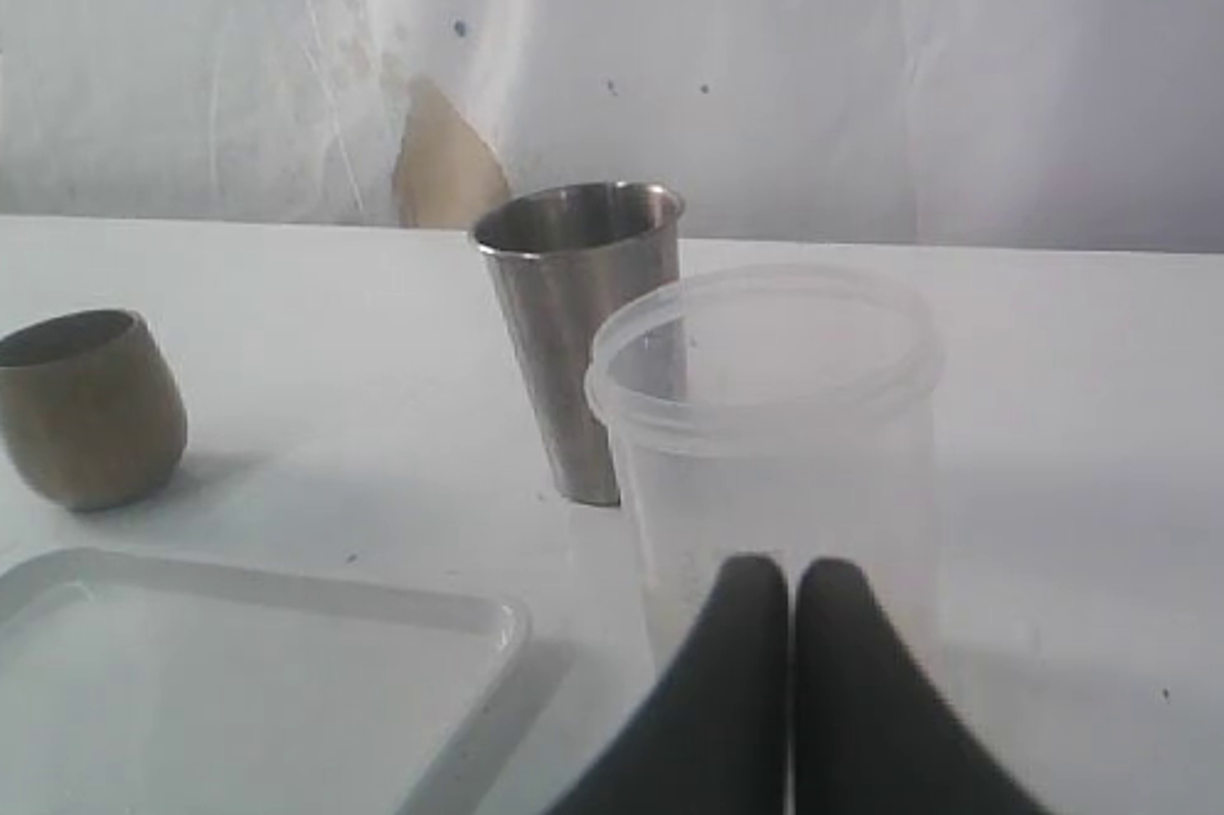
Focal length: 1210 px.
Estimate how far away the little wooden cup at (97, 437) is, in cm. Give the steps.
Real span ≈ 9.4 cm
Edge pixels: (57, 318), (120, 505)
Apparent span = √((120 − 57)² + (505 − 318)²) = 197 px
Distance = focal length × real span ÷ apparent span = 1210 × 9.4 ÷ 197 = 57.7 cm
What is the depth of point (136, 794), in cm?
39.7
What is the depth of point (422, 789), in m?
0.378
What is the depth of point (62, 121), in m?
1.054
